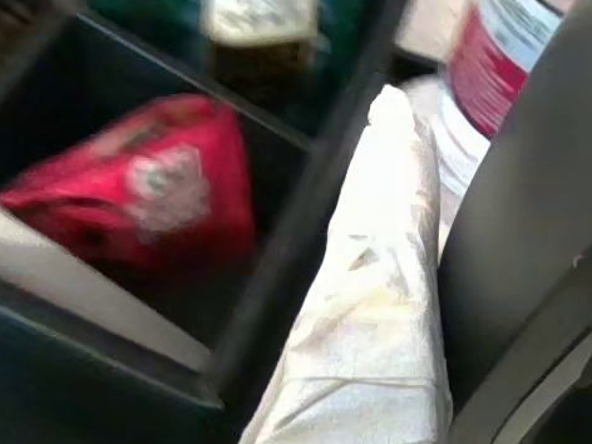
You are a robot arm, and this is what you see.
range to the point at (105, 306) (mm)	221
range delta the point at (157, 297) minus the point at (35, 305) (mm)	68
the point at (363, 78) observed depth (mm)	268
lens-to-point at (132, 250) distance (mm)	249
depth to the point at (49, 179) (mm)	221
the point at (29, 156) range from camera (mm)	236
